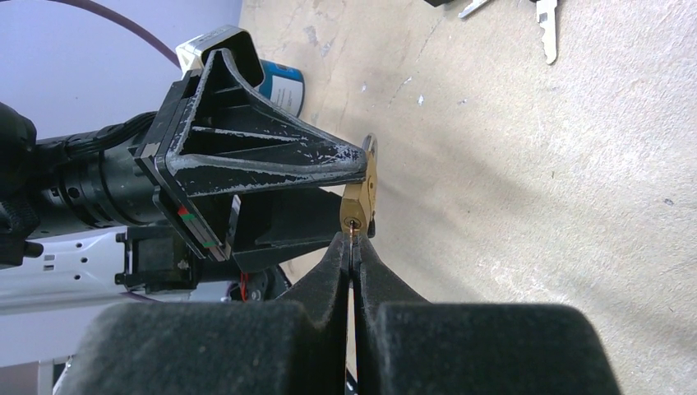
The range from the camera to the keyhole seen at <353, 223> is 16 cm.
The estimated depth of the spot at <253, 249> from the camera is 19 cm.
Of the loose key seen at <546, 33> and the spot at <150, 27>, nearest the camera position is the loose key seen at <546, 33>.
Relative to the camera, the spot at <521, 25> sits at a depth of 19 cm.
